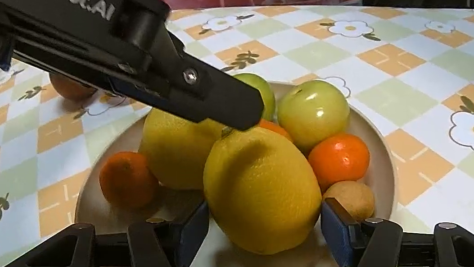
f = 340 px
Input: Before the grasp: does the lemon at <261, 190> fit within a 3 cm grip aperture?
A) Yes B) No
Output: B)
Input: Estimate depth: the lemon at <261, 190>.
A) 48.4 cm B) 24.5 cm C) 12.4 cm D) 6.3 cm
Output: C)
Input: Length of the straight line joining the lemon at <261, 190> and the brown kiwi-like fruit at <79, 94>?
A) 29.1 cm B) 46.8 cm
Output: A)
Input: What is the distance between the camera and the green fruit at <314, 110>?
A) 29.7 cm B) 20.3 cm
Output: B)
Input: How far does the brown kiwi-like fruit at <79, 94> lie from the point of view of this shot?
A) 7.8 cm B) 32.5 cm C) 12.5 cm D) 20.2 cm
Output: B)
